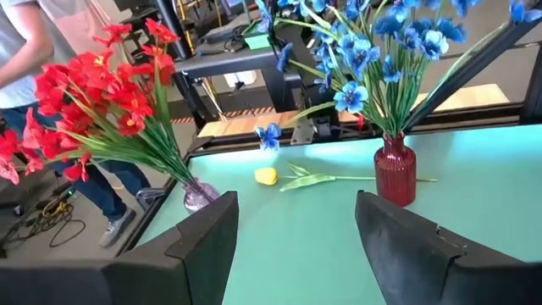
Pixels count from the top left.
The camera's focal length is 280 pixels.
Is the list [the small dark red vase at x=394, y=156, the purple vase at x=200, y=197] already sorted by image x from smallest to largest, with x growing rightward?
no
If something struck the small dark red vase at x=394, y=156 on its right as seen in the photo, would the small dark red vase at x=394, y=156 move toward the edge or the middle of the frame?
the middle
